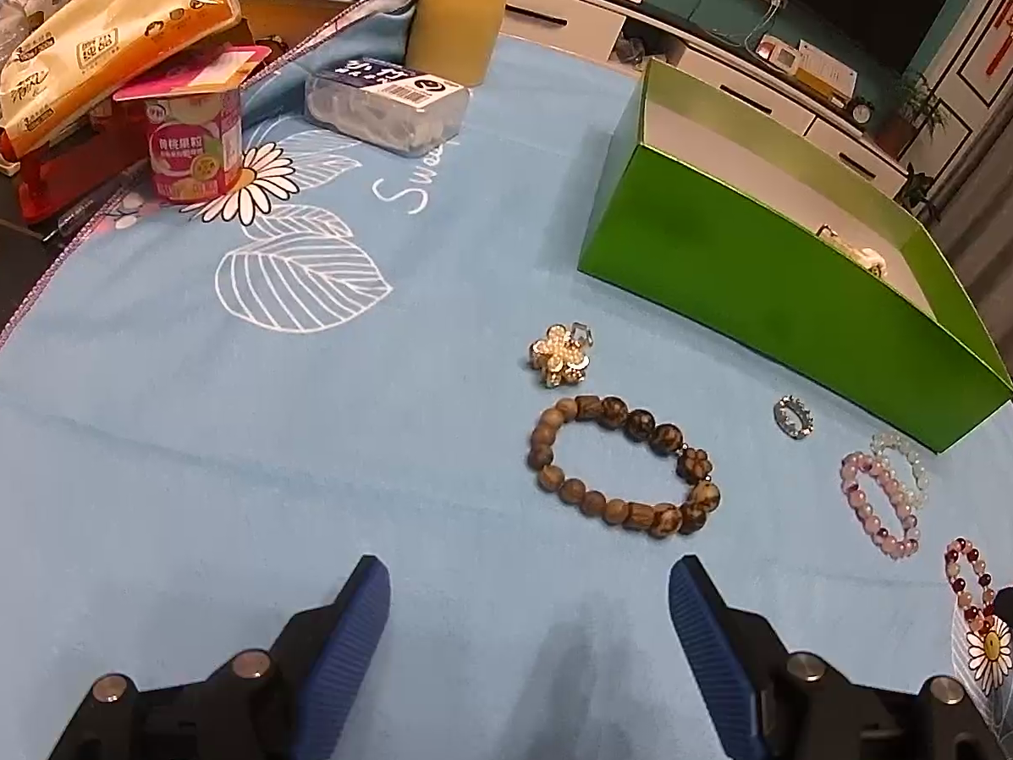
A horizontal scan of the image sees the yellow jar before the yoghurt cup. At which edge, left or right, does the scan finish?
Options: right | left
left
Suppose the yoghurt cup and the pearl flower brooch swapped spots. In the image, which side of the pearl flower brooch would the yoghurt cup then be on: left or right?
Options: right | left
right
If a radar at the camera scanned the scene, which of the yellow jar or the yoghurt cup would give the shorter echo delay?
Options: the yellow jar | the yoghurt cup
the yoghurt cup
